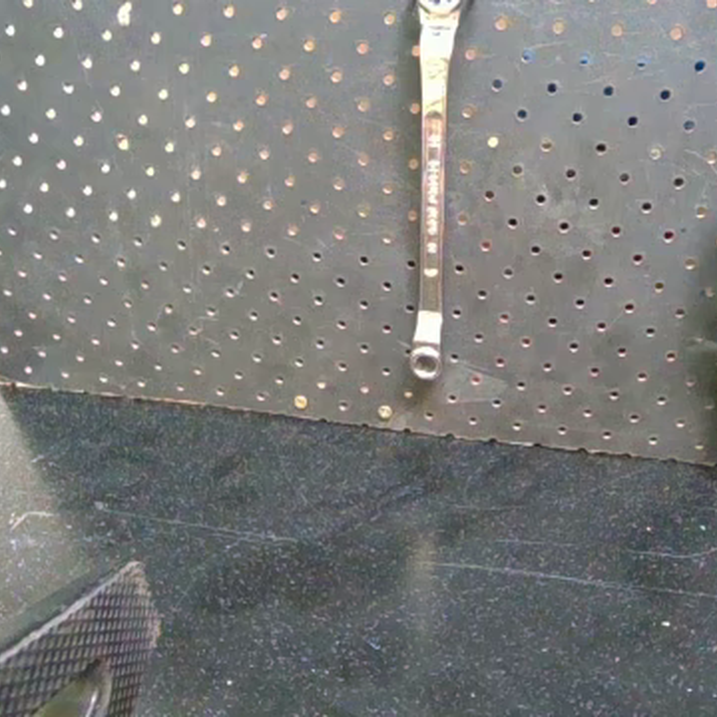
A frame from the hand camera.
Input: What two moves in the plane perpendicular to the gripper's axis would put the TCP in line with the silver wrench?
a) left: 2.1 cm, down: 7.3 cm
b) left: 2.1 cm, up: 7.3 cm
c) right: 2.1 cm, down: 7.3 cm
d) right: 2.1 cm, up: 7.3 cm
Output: b)
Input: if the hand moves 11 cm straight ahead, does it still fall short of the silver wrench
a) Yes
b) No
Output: a)
